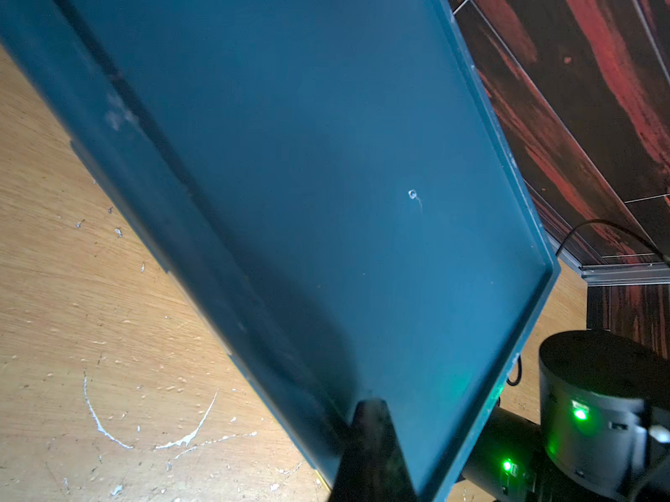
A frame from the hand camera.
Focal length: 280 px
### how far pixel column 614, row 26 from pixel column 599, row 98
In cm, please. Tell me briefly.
8.5 centimeters

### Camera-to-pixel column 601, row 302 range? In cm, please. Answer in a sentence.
It's roughly 66.1 centimeters from the lens.

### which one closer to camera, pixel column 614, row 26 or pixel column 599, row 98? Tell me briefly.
Pixel column 614, row 26.

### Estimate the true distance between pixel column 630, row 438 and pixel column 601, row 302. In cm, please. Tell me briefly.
Around 77.4 centimeters, point to point.

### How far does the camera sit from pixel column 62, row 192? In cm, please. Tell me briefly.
Somewhere near 25.3 centimeters.

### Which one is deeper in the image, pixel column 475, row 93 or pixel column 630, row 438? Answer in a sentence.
Pixel column 475, row 93 is further away.

